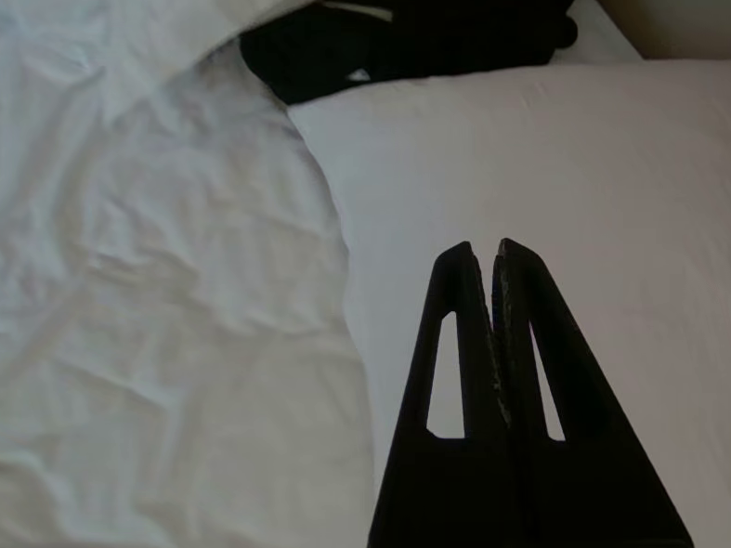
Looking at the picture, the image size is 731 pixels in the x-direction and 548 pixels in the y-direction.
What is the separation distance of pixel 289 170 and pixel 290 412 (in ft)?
0.84

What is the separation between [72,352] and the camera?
56.3 centimetres

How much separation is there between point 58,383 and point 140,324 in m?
0.08

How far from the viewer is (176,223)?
62.2cm

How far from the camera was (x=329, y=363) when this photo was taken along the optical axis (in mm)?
529

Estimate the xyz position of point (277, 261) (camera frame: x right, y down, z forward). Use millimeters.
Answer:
(-82, -12, 589)

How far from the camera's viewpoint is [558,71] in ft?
1.42

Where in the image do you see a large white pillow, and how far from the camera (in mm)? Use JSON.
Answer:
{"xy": [593, 254], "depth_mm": 344}

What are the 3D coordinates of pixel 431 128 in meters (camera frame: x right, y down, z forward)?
(0.048, -0.105, 0.435)

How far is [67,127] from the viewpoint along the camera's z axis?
0.69 m

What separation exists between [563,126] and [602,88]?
0.05 metres

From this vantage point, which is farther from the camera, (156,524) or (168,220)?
(168,220)

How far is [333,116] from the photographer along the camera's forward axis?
51.5cm

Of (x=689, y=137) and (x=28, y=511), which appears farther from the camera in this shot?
(x=28, y=511)

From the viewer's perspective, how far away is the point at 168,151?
0.67 metres

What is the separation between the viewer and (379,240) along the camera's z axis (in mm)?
435

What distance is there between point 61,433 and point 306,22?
460 mm

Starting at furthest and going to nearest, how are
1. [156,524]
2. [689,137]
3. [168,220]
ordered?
[168,220] > [156,524] > [689,137]
